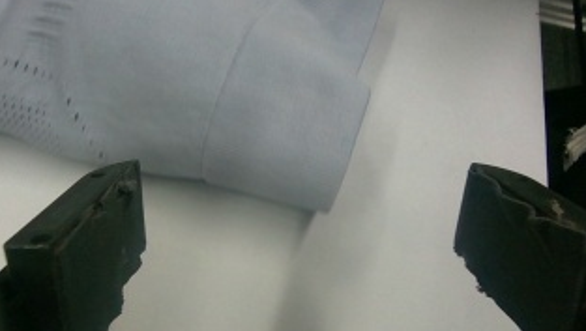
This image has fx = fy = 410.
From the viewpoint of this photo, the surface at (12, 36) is 18 cm away.
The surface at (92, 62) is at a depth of 17 cm.
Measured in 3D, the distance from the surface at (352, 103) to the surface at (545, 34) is 103 cm.
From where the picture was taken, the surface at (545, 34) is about 99 cm away.
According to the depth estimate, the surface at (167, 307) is 17 cm from the camera.
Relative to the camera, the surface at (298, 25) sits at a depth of 19 cm.
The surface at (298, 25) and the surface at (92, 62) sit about 9 cm from each other.
